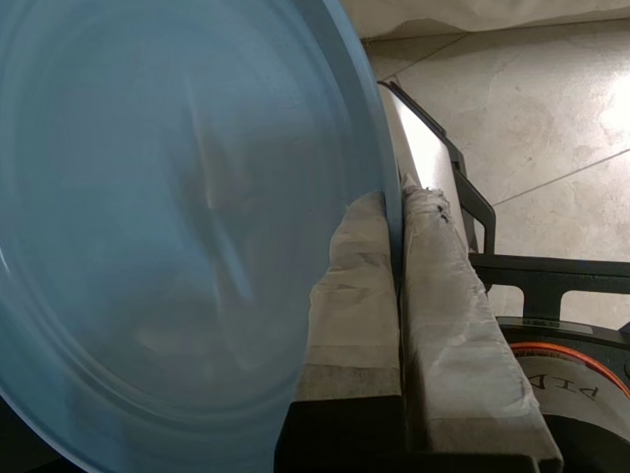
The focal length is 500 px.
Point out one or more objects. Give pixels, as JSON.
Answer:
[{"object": "light-blue plate", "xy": [121, 213]}]

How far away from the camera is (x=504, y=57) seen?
994 mm

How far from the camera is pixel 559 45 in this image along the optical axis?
94.3cm

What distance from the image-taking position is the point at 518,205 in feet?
3.448

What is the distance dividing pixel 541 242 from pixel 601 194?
0.155m

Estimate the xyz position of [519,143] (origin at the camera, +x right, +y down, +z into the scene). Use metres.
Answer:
(0.438, -0.198, 1.020)

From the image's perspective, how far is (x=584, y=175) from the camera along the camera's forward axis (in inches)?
38.56

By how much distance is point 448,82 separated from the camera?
1.054m

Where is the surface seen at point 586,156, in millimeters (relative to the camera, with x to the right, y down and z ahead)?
(560, -164, 970)

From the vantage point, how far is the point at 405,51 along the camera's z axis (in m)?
1.077

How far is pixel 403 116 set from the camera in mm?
781

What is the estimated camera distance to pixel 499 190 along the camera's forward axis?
1.060 metres

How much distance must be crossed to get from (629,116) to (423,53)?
17.33 inches
